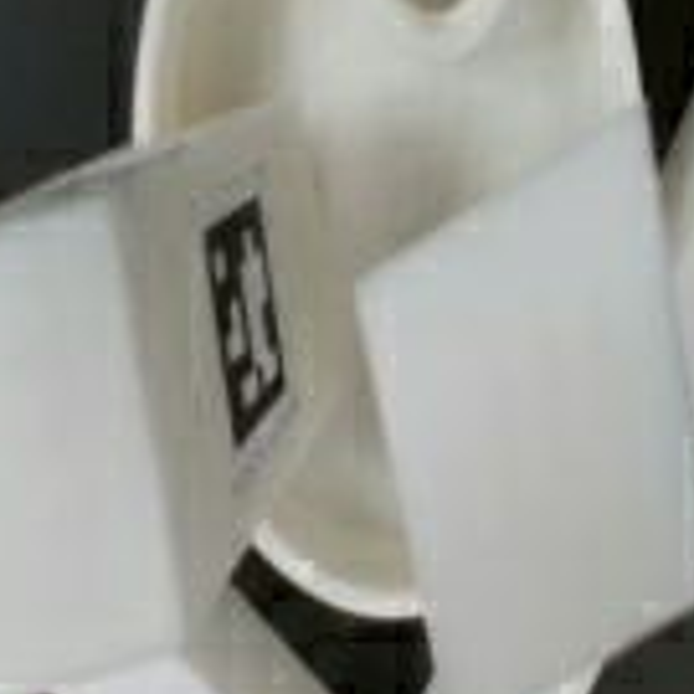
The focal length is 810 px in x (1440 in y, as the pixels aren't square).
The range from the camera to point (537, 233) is 9.0 cm.
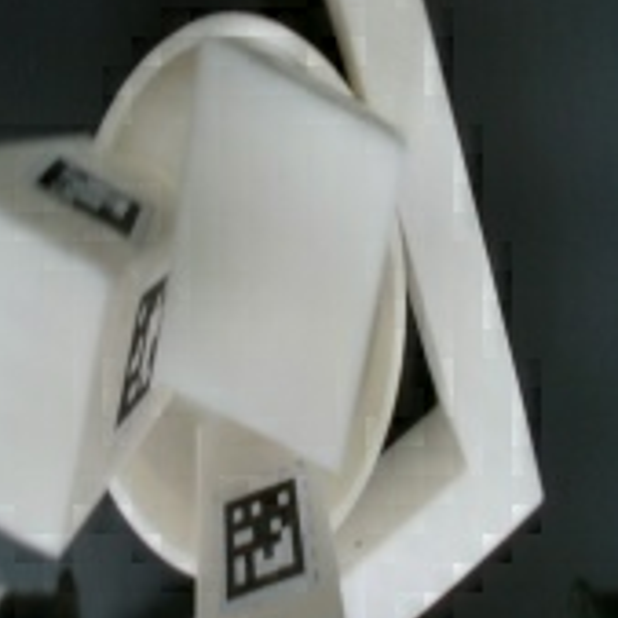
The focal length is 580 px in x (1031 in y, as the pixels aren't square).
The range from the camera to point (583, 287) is 21.8 cm.
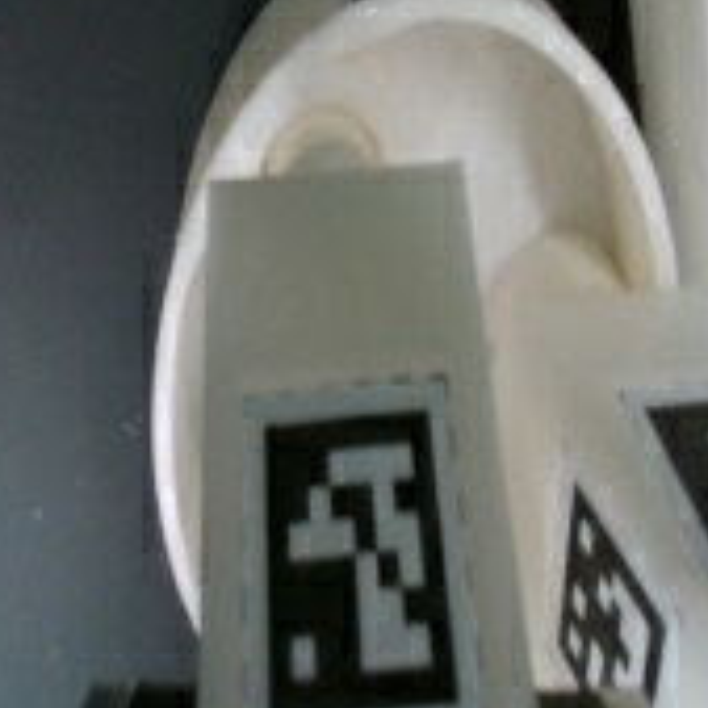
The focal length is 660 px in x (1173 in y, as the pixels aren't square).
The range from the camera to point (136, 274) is 14.6 cm.
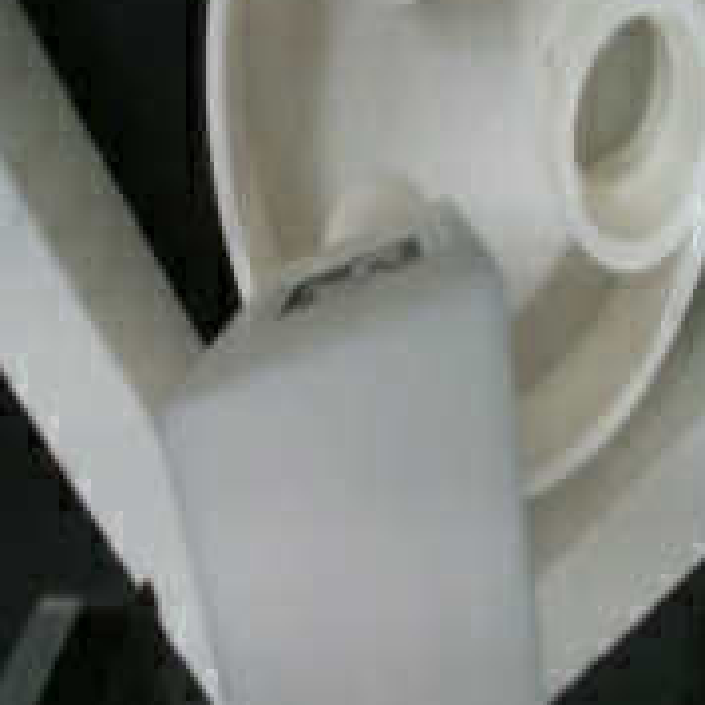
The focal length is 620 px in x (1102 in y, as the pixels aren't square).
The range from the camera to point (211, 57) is 12.7 cm.
